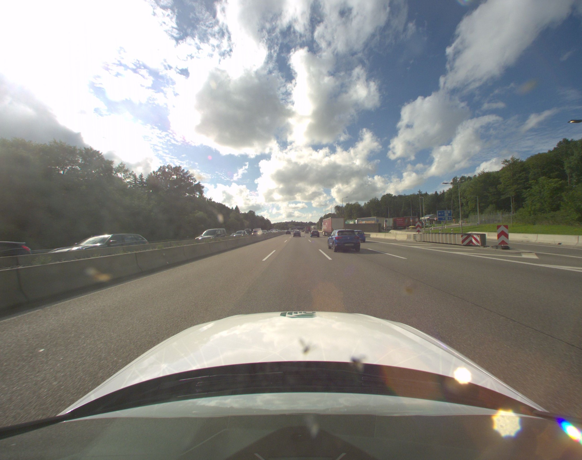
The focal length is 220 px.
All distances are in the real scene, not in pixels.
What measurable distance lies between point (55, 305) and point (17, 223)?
4298 centimetres

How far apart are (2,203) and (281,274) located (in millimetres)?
42550

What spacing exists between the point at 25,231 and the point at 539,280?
150ft

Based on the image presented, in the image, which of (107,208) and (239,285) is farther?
(107,208)

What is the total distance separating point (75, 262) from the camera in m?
6.20

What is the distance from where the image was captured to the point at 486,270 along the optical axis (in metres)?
7.57

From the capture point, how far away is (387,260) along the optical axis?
1025cm

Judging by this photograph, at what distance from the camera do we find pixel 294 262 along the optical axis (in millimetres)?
10414

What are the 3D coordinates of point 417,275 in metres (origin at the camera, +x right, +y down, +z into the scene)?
(3.88, 1.47, 6.89)

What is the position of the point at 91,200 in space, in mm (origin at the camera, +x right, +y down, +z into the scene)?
(-39503, -5393, 42235)

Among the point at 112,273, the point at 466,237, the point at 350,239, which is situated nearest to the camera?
the point at 112,273

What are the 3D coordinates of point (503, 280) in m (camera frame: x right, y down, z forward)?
(5.81, 1.41, 6.06)

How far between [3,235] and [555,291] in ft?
151

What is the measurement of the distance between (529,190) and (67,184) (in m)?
89.6

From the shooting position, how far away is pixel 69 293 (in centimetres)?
576

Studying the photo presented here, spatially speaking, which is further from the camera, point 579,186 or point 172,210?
point 172,210

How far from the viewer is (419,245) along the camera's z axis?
18.8 metres

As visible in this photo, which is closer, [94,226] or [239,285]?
[239,285]

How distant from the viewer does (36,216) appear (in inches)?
1309

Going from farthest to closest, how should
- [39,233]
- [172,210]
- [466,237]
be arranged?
[172,210], [39,233], [466,237]

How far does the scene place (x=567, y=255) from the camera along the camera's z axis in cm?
1060

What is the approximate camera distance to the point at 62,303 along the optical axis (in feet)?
16.2

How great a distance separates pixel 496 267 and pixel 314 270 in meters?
6.62
